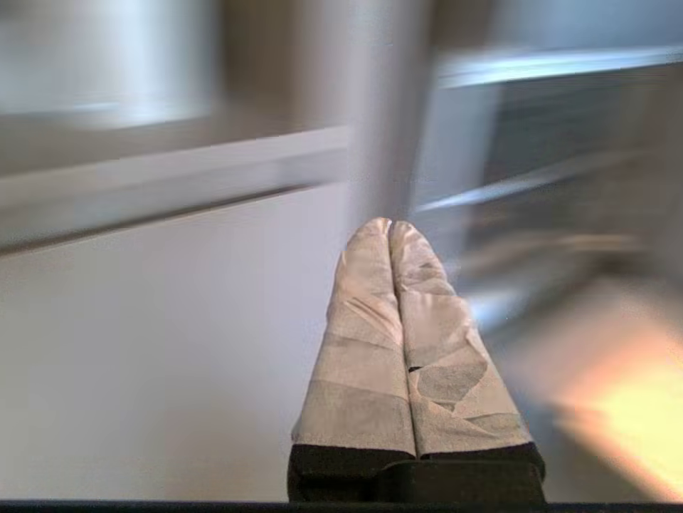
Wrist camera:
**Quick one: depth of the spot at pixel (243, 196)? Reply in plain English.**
The distance from the camera to the spot at pixel (243, 196) comes out to 34 cm.

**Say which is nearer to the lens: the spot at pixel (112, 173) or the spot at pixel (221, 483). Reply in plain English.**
Of the spot at pixel (112, 173) and the spot at pixel (221, 483), nearest the camera position is the spot at pixel (112, 173).

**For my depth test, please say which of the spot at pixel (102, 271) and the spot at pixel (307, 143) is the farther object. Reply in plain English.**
Seen from the camera, of the spot at pixel (102, 271) and the spot at pixel (307, 143) the further one is the spot at pixel (307, 143).

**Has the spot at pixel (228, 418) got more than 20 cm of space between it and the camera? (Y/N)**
Y.

